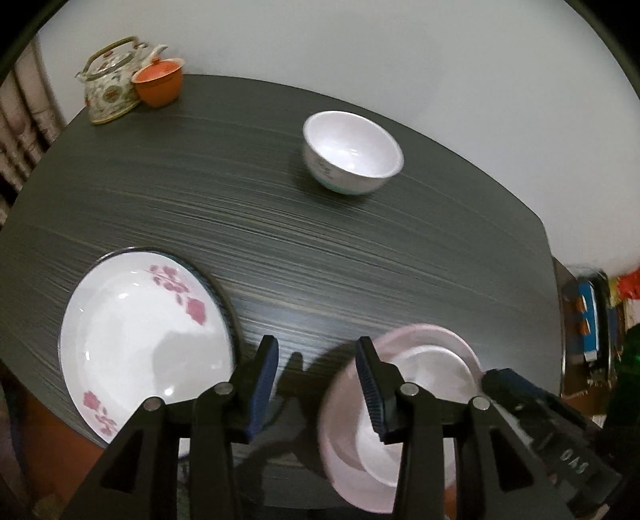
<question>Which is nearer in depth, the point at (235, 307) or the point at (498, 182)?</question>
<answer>point at (235, 307)</answer>
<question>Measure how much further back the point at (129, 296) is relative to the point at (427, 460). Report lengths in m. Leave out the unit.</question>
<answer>0.12</answer>
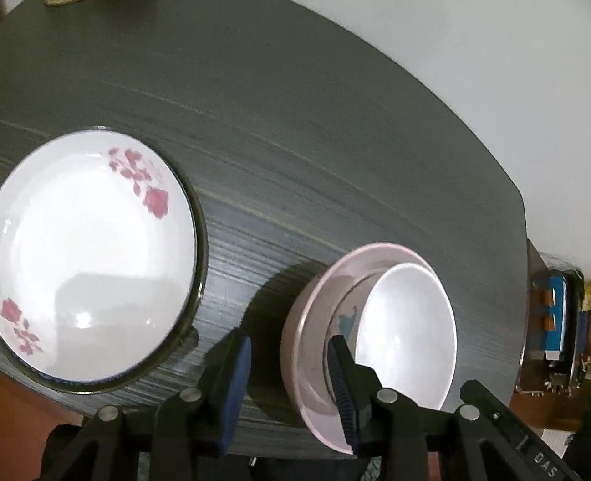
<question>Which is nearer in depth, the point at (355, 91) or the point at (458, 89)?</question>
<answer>point at (355, 91)</answer>
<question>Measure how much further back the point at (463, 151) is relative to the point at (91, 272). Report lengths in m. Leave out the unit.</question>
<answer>0.27</answer>
